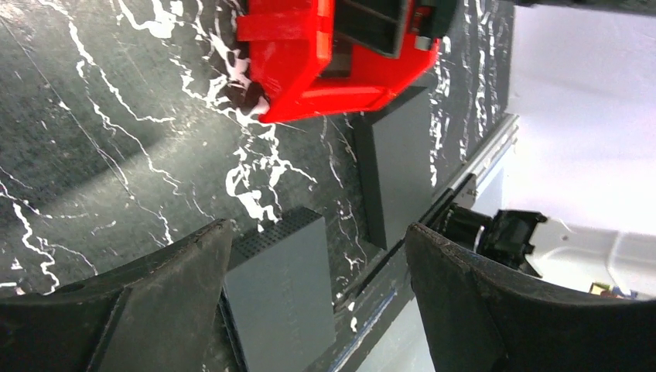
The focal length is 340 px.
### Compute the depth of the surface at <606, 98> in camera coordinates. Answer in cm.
53.9 centimeters, roughly.

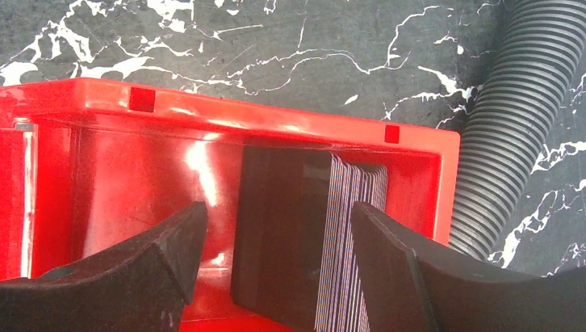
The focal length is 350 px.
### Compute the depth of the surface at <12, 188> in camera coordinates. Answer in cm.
12.1 centimeters, roughly.

